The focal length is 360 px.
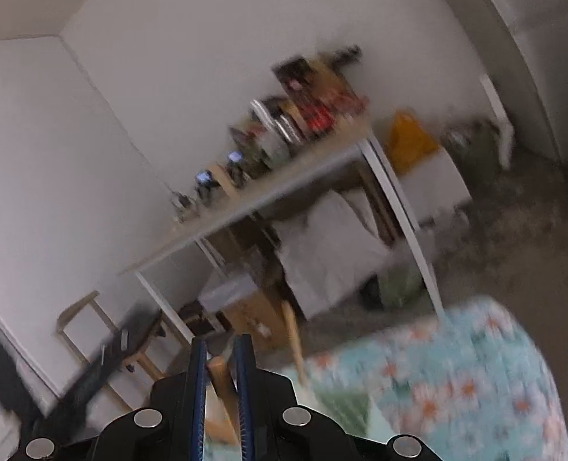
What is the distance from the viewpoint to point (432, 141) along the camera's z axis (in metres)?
1.929

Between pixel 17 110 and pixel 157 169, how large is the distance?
1234mm

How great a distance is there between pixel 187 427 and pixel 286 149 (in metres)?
1.413

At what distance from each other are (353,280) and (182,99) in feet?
5.816

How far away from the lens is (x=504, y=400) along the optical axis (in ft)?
0.984

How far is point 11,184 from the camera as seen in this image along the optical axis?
1666mm

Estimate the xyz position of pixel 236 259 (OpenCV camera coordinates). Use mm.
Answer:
(-246, 149, 1806)

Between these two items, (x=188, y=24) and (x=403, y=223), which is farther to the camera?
(x=188, y=24)

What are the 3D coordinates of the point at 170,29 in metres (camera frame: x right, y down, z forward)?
(-0.763, -1.516, 2.229)

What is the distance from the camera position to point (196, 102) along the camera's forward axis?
2.401 m

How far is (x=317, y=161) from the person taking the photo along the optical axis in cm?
114.0

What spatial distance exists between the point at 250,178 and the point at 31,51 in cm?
237.5

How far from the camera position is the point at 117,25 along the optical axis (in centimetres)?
229.9

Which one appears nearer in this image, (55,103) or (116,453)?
(116,453)

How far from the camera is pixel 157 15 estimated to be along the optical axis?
2207 millimetres

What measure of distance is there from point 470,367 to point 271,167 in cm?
116.5

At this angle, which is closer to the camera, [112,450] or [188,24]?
[112,450]

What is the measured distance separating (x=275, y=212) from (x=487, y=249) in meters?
1.317

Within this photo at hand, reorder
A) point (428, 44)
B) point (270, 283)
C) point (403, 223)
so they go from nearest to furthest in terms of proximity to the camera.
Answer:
1. point (403, 223)
2. point (270, 283)
3. point (428, 44)

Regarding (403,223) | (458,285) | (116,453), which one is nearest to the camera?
(116,453)

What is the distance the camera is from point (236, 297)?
157.3 cm

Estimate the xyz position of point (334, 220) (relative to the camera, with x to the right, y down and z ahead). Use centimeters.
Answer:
(24.4, -4.8, 170.9)

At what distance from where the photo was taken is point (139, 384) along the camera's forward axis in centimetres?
179.2
